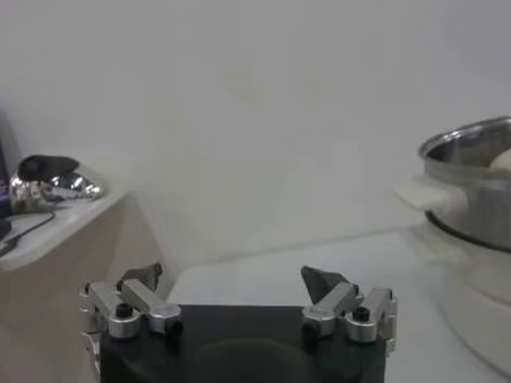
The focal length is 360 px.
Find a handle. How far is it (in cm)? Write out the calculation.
Pixel: (429, 195)
Edge pixels: (401, 186), (465, 207)
Apparent size = √((465 − 401)² + (207 − 186)²) = 67 px
Real size ≈ 7.0 cm
Depth = focal length × real size / apparent size = 360 × 7.0 / 67 = 37.6 cm
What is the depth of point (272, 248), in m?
0.78
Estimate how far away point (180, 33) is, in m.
0.72
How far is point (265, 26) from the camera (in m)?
0.69
